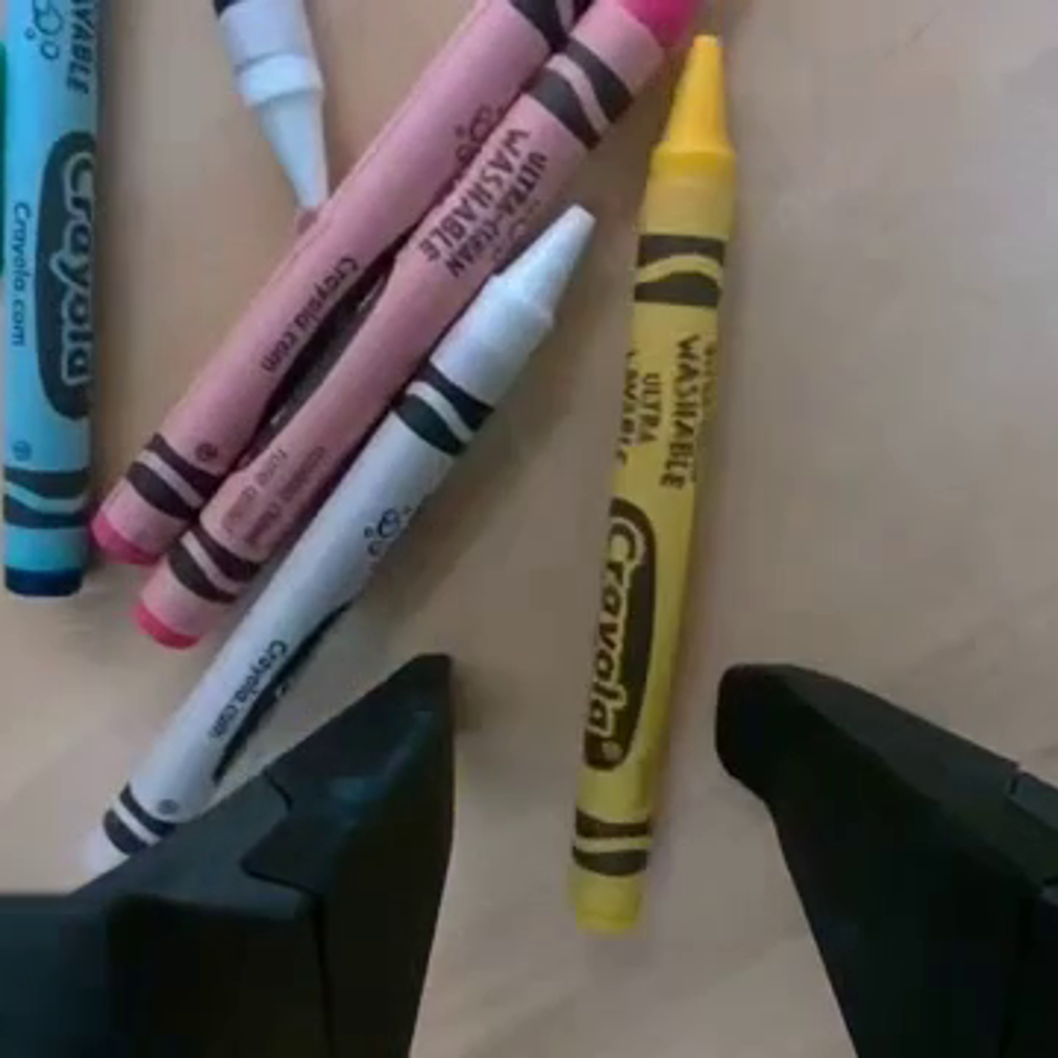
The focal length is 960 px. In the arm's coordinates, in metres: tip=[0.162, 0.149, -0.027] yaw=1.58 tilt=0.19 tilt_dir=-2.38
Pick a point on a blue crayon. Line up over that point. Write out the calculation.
Blue crayon: pixel (48, 295)
Spot straight below the gripper: (623, 702)
Offset right in the picture ≈ -0.054 m
Offset up in the picture ≈ 0.045 m
Picture right, in the arm's axes = (cos(yaw), sin(yaw)) = (cos(1.58), sin(1.58)) = (-0.009, 1.000)
Picture up, in the arm's axes = (-sin(yaw), cos(yaw)) = (-1.000, -0.009)
Move = offset right × picture right + offset up × picture up = -0.054 × (-0.009, 1.000) + 0.045 × (-1.000, -0.009) = (-0.045, -0.054) m
Target = tip + move = (0.162, 0.149) + (-0.045, -0.054) = (0.117, 0.095) m
Length of the move = √((-0.045)² + (-0.054)²) = 0.070 m
Lined up to begin with (within 0.02 m)? 0.070 ≥ 0.02, so no
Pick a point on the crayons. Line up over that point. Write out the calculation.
Crayons: pixel (468, 383)
Spot straight below the gripper: (623, 702)
Offset right in the picture ≈ -0.014 m
Offset up in the picture ≈ 0.037 m
Picture right, in the arm's axes = (cos(yaw), sin(yaw)) = (cos(1.58), sin(1.58)) = (-0.009, 1.000)
Picture up, in the arm's axes = (-sin(yaw), cos(yaw)) = (-1.000, -0.009)
Move = offset right × picture right + offset up × picture up = -0.014 × (-0.009, 1.000) + 0.037 × (-1.000, -0.009) = (-0.037, -0.014) m
Target = tip + move = (0.162, 0.149) + (-0.037, -0.014) = (0.125, 0.135) m
Length of the move = √((-0.037)² + (-0.014)²) = 0.040 m
Lined up to begin with (within 0.02 m)? 0.040 ≥ 0.02, so no
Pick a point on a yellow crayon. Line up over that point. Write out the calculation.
Yellow crayon: pixel (639, 504)
Spot straight below the gripper: (623, 702)
Offset right in the picture ≈ 0.001 m
Offset up in the picture ≈ 0.026 m
Picture right, in the arm's axes = (cos(yaw), sin(yaw)) = (cos(1.58), sin(1.58)) = (-0.009, 1.000)
Picture up, in the arm's axes = (-sin(yaw), cos(yaw)) = (-1.000, -0.009)
Move = offset right × picture right + offset up × picture up = 0.001 × (-0.009, 1.000) + 0.026 × (-1.000, -0.009) = (-0.026, 0.001) m
Target = tip + move = (0.162, 0.149) + (-0.026, 0.001) = (0.136, 0.150) m
Length of the move = √((-0.026)² + 0.001²) = 0.026 m
Lined up to begin with (within 0.02 m)? 0.026 ≥ 0.02, so no
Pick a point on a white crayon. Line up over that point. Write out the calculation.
White crayon: pixel (351, 559)
Spot straight below the gripper: (623, 702)
Offset right in the picture ≈ -0.026 m
Offset up in the picture ≈ 0.020 m
Picture right, in the arm's axes = (cos(yaw), sin(yaw)) = (cos(1.58), sin(1.58)) = (-0.009, 1.000)
Picture up, in the arm's axes = (-sin(yaw), cos(yaw)) = (-1.000, -0.009)
Move = offset right × picture right + offset up × picture up = -0.026 × (-0.009, 1.000) + 0.020 × (-1.000, -0.009) = (-0.020, -0.026) m
Target = tip + move = (0.162, 0.149) + (-0.020, -0.026) = (0.142, 0.123) m
Length of the move = √((-0.020)² + (-0.026)²) = 0.033 m
Lined up to begin with (within 0.02 m)? 0.033 ≥ 0.02, so no
